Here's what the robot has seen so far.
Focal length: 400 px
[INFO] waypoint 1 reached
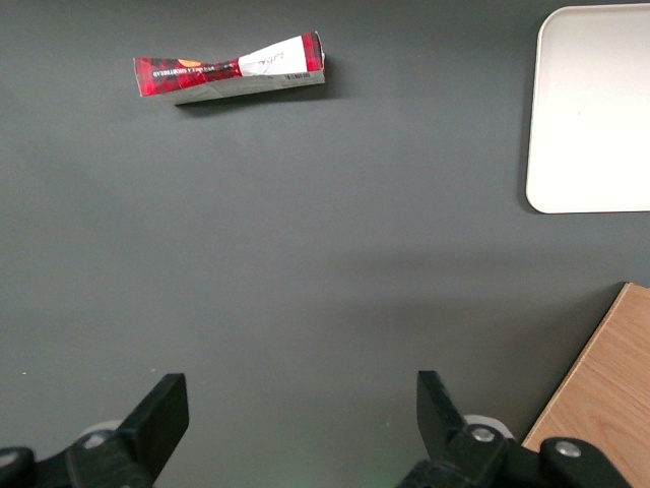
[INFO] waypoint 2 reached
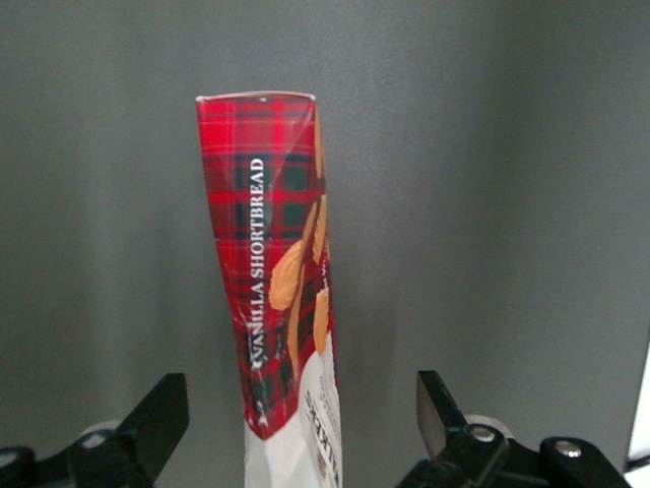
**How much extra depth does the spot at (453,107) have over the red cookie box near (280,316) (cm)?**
Around 9.8 centimetres, I think.

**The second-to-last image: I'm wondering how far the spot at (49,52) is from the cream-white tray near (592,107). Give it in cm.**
74.3 centimetres

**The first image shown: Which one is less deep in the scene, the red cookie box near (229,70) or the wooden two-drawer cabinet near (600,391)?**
Closer: the red cookie box

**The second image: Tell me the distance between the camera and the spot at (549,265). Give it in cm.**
Close to 26.0 centimetres.

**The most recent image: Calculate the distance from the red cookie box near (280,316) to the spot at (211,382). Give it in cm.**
roughly 14.2 centimetres

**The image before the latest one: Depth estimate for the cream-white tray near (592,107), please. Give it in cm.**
I'd say 53.2 centimetres.

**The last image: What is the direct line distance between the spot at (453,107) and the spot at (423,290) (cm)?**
They're about 11.7 centimetres apart.

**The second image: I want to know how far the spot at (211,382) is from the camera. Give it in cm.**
The depth is 25.8 centimetres.

